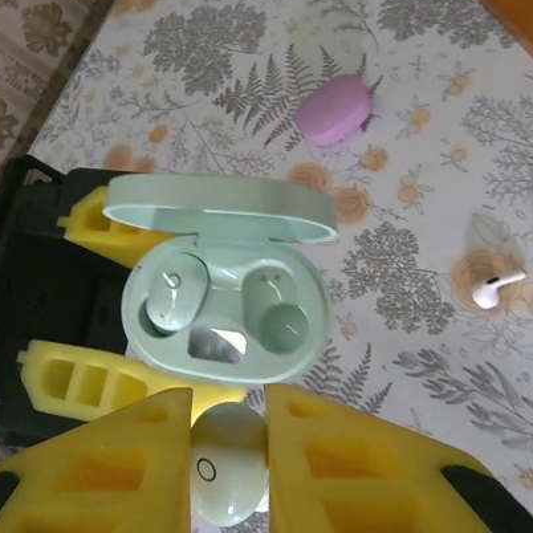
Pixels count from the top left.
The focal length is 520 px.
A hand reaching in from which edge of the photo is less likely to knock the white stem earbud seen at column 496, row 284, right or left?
left

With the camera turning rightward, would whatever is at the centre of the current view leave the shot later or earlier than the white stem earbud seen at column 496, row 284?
earlier

